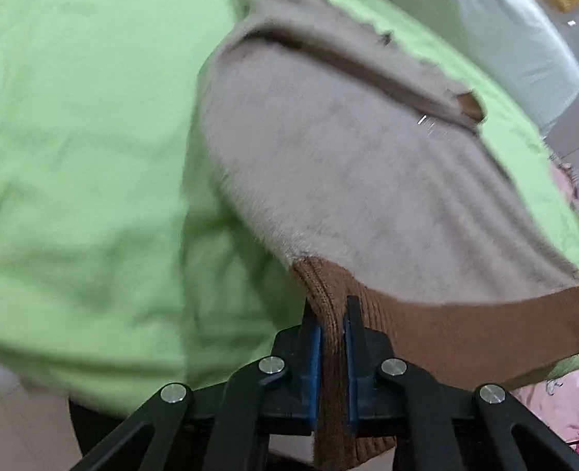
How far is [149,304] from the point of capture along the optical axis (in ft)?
0.54

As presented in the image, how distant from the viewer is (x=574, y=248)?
1.693 ft

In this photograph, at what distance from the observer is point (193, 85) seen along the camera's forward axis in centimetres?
26.5

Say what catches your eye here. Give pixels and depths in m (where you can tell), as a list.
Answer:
- green bedsheet [54,133]
- brown ribbed hem [443,330]
- beige knit sweater [365,184]: 0.290 m

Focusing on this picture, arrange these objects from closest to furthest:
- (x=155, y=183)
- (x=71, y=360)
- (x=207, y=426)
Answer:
(x=207, y=426) < (x=71, y=360) < (x=155, y=183)

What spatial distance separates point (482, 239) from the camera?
0.33 meters

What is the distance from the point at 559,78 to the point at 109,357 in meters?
1.27

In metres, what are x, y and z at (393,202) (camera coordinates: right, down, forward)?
(0.100, -0.032, 0.300)

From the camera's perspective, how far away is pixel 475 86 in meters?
0.66

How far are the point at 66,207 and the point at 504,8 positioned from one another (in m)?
0.99

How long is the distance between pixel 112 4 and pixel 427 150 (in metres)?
0.43

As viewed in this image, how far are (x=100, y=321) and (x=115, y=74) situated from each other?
8.26 inches

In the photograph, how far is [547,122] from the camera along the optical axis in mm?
827

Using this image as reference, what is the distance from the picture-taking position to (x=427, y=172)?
0.36 meters

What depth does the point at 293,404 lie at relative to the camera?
7.1 cm

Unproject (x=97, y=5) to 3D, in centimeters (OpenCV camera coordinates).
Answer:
(-22.4, -24.4, 23.9)

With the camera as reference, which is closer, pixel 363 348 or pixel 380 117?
pixel 363 348

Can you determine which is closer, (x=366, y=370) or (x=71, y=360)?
(x=366, y=370)
